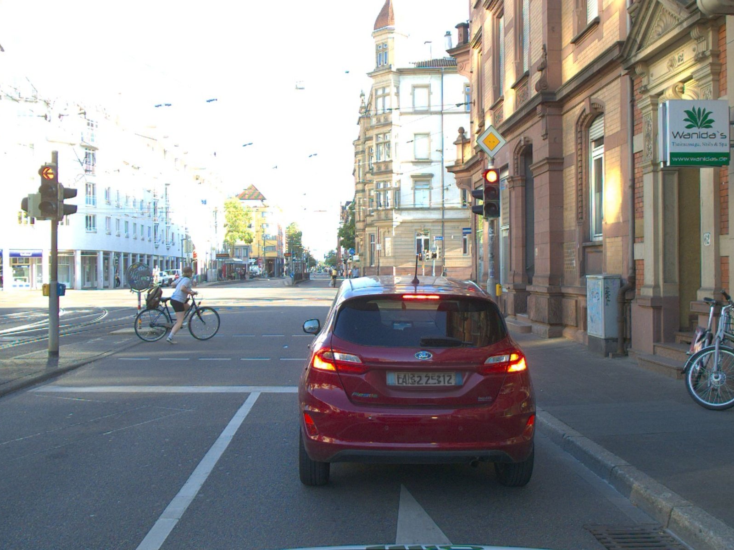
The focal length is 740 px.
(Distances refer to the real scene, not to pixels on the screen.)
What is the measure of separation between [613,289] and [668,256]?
1365 millimetres

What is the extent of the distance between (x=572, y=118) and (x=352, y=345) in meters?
11.0

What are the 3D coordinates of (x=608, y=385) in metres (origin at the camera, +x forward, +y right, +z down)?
(9.14, 3.00, 1.31)

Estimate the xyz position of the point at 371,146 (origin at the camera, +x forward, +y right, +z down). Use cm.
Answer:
(7024, 44, -1160)

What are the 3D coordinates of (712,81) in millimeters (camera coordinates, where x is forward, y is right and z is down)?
(9138, 4315, -2309)

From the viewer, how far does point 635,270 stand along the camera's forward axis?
459 inches

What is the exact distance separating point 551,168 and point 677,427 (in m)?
9.11

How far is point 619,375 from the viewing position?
9898 mm

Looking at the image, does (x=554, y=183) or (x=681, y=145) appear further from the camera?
(x=554, y=183)

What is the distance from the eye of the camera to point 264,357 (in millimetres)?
13120

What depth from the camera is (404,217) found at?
63.5 m

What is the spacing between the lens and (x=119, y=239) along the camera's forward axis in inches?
2959

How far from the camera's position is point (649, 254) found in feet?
36.1

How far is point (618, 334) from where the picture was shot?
11.9 m

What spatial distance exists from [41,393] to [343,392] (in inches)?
226

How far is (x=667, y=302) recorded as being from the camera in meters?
10.7

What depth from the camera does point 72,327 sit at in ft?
63.7

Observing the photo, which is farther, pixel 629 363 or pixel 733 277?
pixel 629 363

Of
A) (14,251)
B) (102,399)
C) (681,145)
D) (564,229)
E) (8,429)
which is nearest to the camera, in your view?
(8,429)

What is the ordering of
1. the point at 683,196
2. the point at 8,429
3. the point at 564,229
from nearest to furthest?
the point at 8,429, the point at 683,196, the point at 564,229

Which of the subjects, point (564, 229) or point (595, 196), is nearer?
point (595, 196)

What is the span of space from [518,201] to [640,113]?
668cm

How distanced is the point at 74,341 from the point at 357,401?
12347 mm
